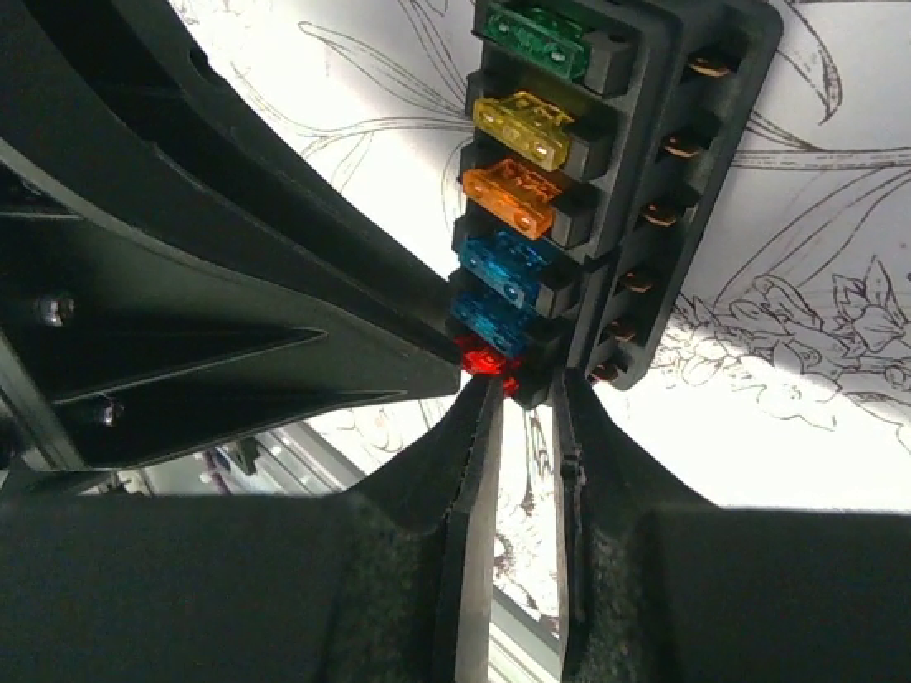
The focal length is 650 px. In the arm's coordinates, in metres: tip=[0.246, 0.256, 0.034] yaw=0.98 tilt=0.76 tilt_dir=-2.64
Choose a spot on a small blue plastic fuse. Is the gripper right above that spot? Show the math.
Small blue plastic fuse: at (505, 260)
Where the gripper would land: (514, 379)
Gap right in the image ≈ 0.000 m
Gap up in the image ≈ 0.031 m
Image right, in the arm's axes = (cos(yaw), sin(yaw)) = (cos(0.98), sin(0.98)) = (0.557, 0.830)
Image up, in the arm's axes = (-sin(yaw), cos(yaw)) = (-0.830, 0.557)
Move = gap right · image right + gap up · image up = 0.000 · (0.557, 0.830) + 0.031 · (-0.830, 0.557) = (-0.026, 0.017) m
New position = tip + move = (0.246, 0.256) + (-0.026, 0.017) = (0.220, 0.273) m
Distance to move = √((-0.026)² + 0.017²) = 0.031 m
Lined up (within 0.02 m)? 0.031 ≥ 0.02, so no
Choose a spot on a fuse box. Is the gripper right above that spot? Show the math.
Fuse box: at (615, 86)
Where the gripper would land: (514, 379)
Gap right in the image ≈ 0.021 m
Gap up in the image ≈ 0.069 m
Image right, in the arm's axes = (cos(yaw), sin(yaw)) = (cos(0.98), sin(0.98)) = (0.557, 0.830)
Image up, in the arm's axes = (-sin(yaw), cos(yaw)) = (-0.830, 0.557)
Move = gap right · image right + gap up · image up = 0.021 · (0.557, 0.830) + 0.069 · (-0.830, 0.557) = (-0.046, 0.056) m
New position = tip + move = (0.246, 0.256) + (-0.046, 0.056) = (0.200, 0.312) m
Distance to move = √((-0.046)² + 0.056²) = 0.072 m
Lined up (within 0.02 m)? 0.072 ≥ 0.02, so no
